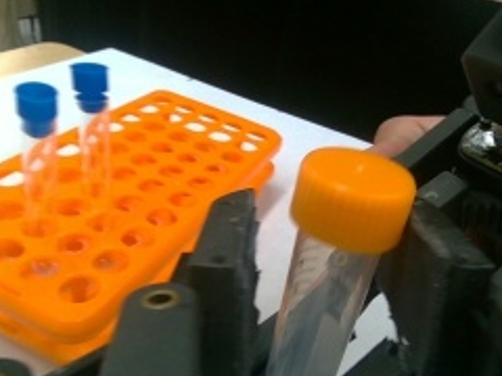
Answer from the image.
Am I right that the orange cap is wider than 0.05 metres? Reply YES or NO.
NO

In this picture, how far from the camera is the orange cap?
Roughly 0.080 metres

